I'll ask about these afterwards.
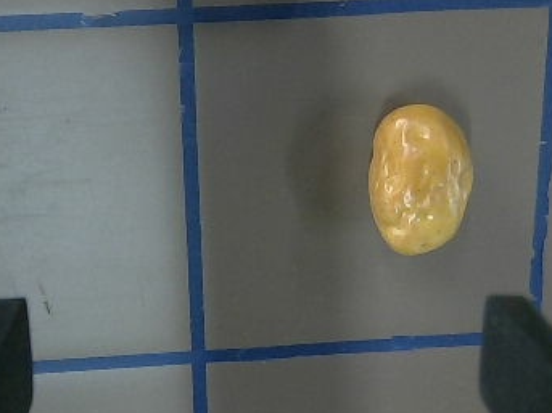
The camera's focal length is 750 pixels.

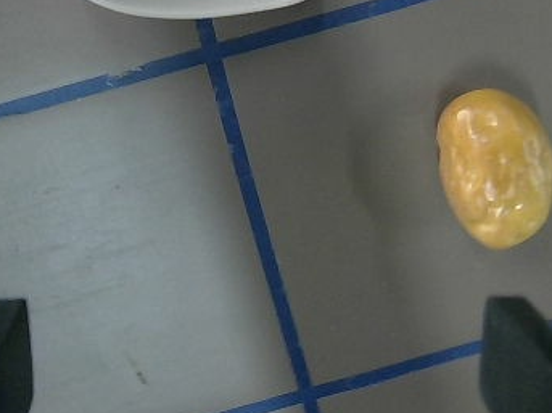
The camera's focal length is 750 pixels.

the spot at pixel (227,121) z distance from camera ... 459 mm
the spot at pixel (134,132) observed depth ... 453 mm
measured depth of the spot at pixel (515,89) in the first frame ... 510 mm
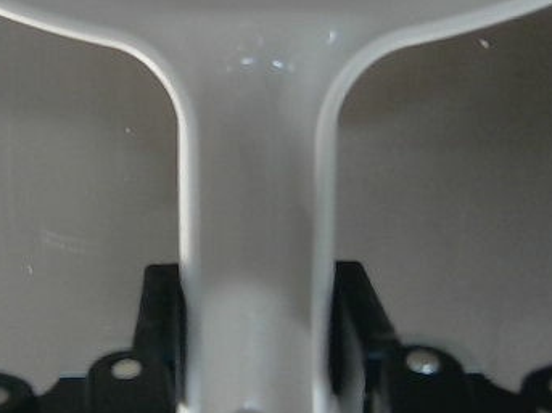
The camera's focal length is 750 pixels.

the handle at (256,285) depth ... 155 mm
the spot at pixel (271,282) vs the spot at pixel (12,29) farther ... The spot at pixel (12,29)
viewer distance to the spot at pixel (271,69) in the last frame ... 151 mm
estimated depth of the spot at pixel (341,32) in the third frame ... 150 mm
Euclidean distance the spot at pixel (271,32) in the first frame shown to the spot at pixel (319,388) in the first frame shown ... 257 mm
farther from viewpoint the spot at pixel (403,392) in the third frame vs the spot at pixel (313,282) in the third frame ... The spot at pixel (313,282) in the third frame
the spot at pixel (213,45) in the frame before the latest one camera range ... 444 mm
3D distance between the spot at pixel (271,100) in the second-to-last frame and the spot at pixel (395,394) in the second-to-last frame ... 219 mm
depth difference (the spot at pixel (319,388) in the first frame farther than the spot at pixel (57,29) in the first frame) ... 106 mm
